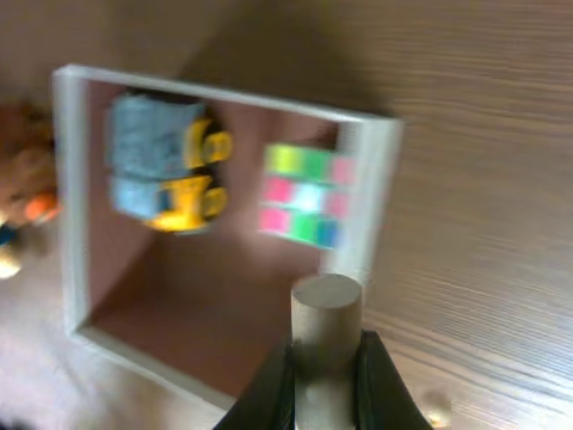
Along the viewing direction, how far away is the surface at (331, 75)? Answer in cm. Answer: approximately 26.1cm
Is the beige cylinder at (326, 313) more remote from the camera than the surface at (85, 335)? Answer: no
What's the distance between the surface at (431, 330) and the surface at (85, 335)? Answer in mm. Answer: approximately 254mm
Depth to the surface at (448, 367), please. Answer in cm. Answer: approximately 26.6cm
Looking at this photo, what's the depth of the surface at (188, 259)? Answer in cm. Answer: approximately 35.1cm
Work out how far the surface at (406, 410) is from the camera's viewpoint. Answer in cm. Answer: approximately 6.0cm
